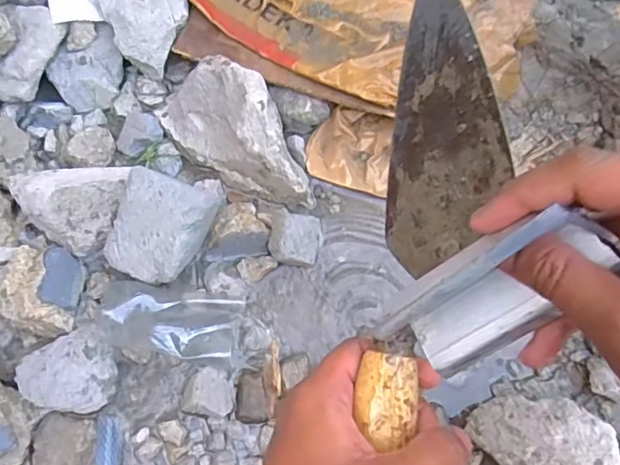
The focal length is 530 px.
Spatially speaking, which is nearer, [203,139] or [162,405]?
[162,405]

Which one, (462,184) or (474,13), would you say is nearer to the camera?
(462,184)

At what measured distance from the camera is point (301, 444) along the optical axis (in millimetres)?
220

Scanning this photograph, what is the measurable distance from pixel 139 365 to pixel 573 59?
56.7 centimetres

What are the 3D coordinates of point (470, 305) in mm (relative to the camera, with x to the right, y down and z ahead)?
(71, 33, 238)

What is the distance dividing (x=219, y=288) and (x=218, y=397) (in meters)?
0.101

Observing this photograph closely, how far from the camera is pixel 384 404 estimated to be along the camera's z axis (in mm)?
242

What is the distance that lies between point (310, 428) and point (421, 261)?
4.55 inches

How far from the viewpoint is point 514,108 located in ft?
1.944

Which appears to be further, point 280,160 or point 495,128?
point 280,160

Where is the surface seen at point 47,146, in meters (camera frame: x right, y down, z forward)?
(-0.289, -0.095, 0.563)

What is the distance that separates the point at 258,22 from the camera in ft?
1.899

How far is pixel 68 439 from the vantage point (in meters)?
0.459

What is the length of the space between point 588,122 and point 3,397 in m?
0.648

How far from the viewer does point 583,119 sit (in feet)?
1.935

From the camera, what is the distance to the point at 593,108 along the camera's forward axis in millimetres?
593

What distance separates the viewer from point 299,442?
221 mm

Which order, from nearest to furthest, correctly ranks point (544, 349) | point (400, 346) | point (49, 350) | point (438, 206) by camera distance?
point (544, 349) → point (400, 346) → point (438, 206) → point (49, 350)

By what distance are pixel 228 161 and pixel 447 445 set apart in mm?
391

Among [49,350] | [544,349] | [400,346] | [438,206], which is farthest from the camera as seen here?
[49,350]

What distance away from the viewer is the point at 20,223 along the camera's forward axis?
528mm

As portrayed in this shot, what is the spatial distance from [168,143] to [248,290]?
188 millimetres

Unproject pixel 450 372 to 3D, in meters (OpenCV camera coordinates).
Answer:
(0.063, 0.063, 0.242)
